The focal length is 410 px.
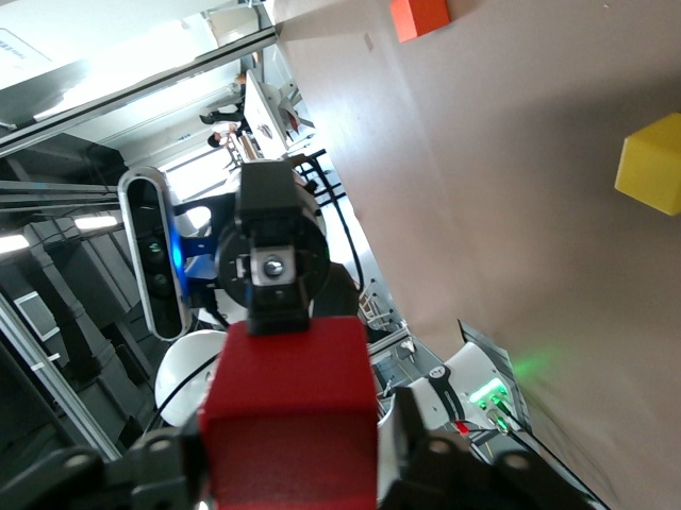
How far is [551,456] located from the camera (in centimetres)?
81.3

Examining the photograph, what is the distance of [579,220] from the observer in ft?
1.483

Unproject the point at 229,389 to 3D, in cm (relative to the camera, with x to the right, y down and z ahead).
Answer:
(-3.6, 4.3, 13.1)

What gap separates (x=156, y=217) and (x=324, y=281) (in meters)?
0.140

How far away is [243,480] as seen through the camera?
0.126 meters

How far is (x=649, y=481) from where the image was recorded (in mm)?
550

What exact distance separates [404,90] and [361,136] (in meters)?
0.330

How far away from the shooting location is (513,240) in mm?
593

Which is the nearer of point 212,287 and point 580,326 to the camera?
point 212,287

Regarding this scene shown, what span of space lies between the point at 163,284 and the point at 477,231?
531 millimetres

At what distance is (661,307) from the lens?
15.73 inches

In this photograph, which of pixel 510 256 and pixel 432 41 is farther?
pixel 510 256

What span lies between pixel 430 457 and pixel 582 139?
1.300 feet

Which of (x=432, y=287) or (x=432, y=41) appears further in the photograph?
(x=432, y=287)

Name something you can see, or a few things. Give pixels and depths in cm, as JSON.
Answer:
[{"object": "block", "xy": [289, 426], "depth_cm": 12.3}]

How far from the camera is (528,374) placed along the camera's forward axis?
74.9 centimetres

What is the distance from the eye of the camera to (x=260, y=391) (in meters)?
0.129

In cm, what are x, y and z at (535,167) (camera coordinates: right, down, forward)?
(22.6, -10.5, 48.0)
